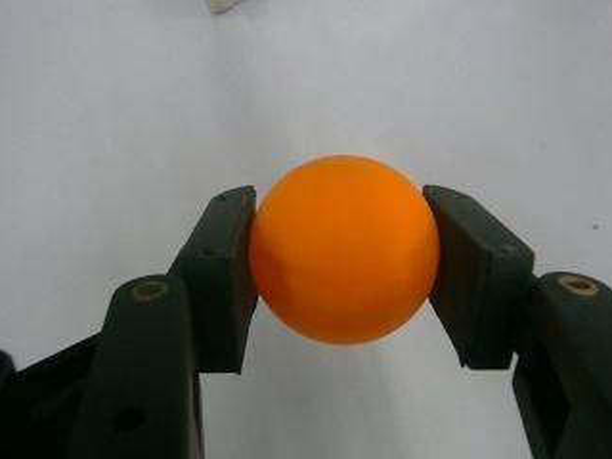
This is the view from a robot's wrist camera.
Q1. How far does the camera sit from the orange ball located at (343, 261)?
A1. around 9 cm

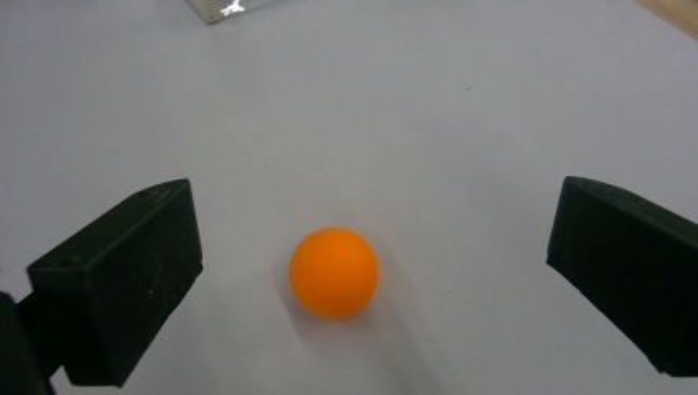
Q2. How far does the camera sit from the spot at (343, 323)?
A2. around 17 cm

